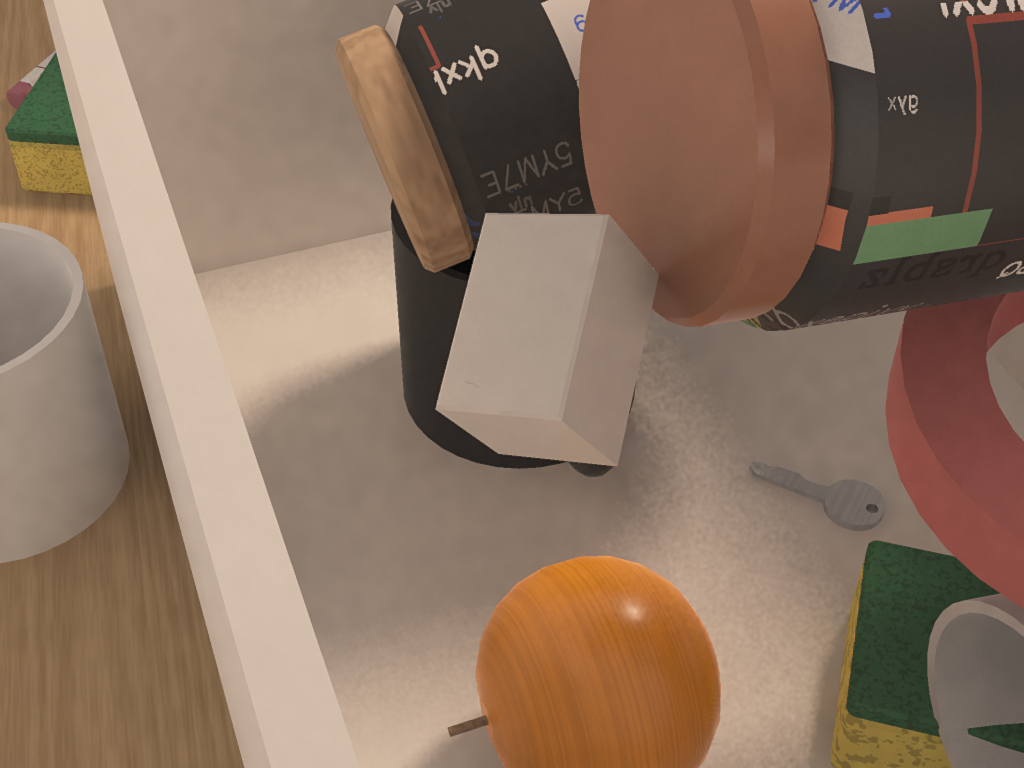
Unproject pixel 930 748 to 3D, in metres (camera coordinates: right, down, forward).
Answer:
(0.109, 0.095, 0.363)

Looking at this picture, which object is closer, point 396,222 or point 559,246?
point 559,246

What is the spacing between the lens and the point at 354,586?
0.428 metres

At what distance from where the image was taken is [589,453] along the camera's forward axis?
259 mm

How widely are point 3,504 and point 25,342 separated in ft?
0.243

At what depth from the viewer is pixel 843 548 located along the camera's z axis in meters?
0.440

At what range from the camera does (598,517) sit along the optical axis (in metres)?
0.449

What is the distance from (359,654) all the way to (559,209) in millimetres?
143

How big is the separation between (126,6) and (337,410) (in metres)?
0.151

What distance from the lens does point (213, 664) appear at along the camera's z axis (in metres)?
0.411

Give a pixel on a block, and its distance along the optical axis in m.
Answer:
(550, 337), 0.248 m

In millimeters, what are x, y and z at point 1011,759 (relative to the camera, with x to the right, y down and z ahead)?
(127, 95, 353)

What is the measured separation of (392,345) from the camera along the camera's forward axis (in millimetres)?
508

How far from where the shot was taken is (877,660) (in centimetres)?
36.9

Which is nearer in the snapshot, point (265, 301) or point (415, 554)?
point (415, 554)

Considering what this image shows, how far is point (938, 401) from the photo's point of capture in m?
0.313

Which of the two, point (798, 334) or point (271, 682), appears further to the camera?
point (798, 334)

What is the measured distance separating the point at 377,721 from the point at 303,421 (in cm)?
12.4
